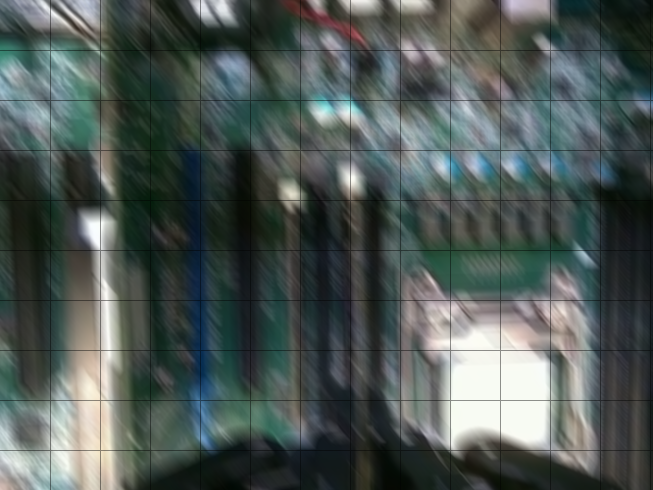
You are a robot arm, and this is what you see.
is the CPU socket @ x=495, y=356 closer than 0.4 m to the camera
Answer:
Yes
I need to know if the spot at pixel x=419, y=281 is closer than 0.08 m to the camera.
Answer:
No
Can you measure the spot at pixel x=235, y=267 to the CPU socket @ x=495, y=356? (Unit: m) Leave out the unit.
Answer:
0.11
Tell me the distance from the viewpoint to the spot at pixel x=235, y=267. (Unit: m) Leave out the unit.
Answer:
0.18
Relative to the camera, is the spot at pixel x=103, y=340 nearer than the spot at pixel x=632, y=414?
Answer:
Yes
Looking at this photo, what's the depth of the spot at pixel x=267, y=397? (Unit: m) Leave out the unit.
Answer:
0.19
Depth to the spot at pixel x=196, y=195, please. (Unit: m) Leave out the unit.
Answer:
0.18
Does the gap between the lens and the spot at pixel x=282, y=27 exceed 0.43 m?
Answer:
No
